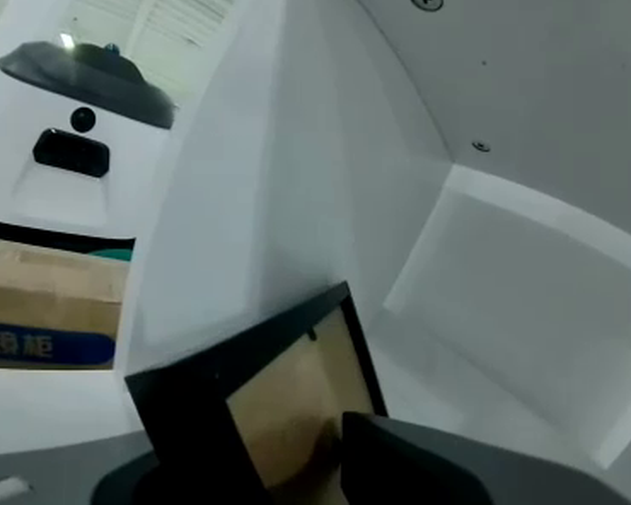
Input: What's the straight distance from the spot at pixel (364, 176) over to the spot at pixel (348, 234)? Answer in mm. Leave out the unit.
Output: 40
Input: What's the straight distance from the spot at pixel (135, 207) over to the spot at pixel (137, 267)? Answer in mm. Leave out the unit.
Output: 666
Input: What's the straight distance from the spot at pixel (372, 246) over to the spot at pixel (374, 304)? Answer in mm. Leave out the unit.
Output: 76
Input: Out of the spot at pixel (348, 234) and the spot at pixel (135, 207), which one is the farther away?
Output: spot at pixel (135, 207)
